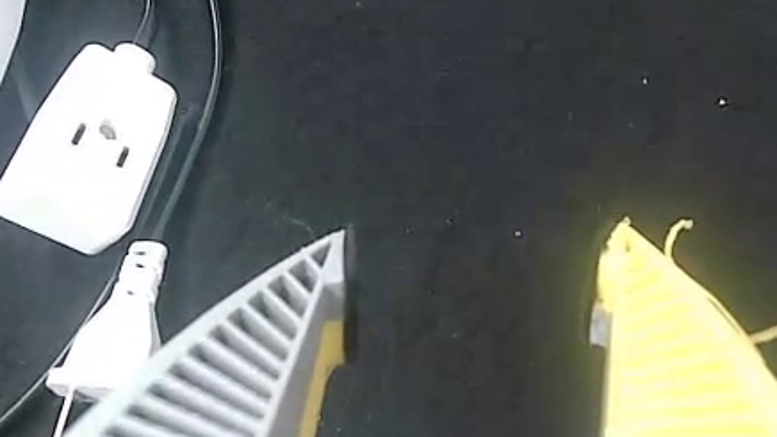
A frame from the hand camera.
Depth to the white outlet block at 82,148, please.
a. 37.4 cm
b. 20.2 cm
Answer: b
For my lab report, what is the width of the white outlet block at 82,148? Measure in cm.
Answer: 3.2 cm
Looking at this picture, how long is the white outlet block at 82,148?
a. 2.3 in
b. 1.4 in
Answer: a
